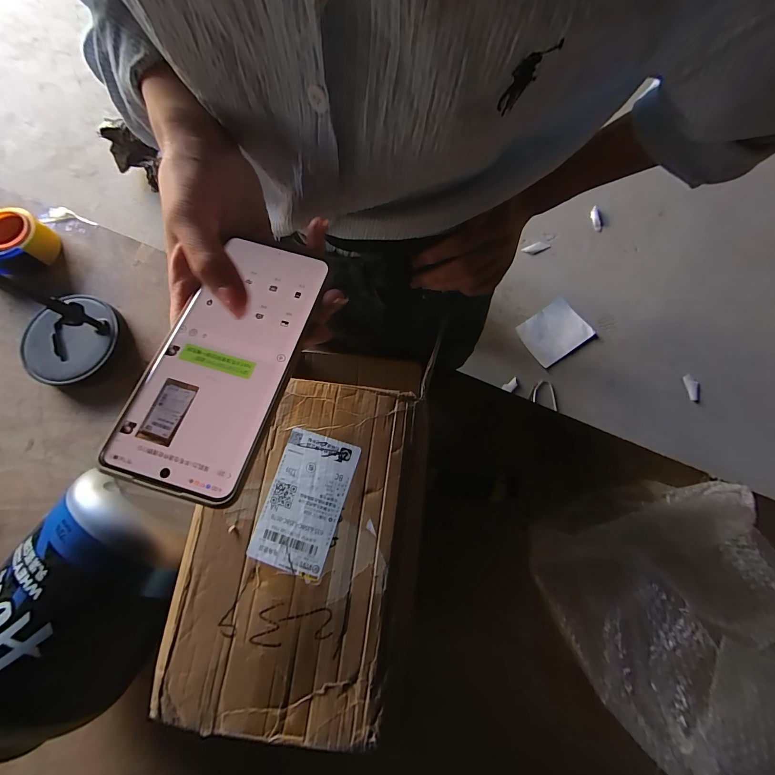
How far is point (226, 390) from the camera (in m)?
0.19
